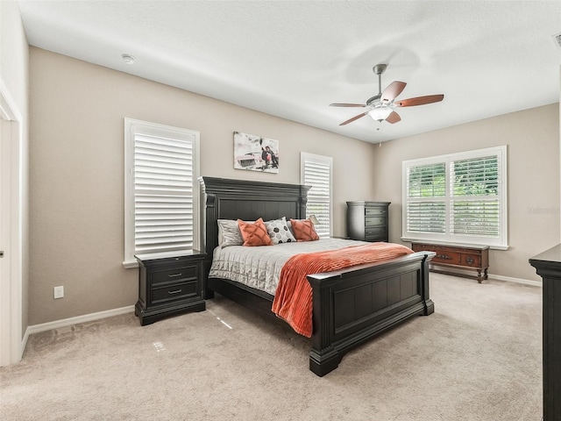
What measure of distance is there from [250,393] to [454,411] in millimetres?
1268

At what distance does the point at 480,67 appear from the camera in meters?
3.25

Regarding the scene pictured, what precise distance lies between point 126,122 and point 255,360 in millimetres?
3010

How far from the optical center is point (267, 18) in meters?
2.47

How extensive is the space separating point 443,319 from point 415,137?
4132 mm

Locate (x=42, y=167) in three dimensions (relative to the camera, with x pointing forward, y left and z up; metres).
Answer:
(2.88, 2.44, 0.44)

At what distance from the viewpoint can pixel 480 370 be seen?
2.14 m

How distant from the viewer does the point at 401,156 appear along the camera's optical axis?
246 inches

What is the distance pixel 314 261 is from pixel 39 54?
3.46m

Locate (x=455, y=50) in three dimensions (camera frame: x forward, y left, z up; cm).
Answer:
(291, -181, 165)

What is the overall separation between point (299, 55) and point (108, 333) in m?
3.47

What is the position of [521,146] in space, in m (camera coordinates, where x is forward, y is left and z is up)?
(4.63, -3.96, 1.04)

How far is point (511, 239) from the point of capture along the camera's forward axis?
474 cm

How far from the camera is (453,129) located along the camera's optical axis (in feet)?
17.8

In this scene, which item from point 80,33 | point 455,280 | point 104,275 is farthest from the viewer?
point 455,280

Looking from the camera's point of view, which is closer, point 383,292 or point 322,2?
point 322,2

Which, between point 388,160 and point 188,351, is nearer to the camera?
point 188,351

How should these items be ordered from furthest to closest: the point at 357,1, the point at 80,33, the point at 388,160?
the point at 388,160 > the point at 80,33 > the point at 357,1

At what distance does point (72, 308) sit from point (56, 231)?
0.84 metres

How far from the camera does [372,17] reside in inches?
96.1

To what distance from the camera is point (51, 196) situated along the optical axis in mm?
2922

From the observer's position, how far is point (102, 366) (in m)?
2.21

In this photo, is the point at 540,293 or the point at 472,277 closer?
the point at 540,293
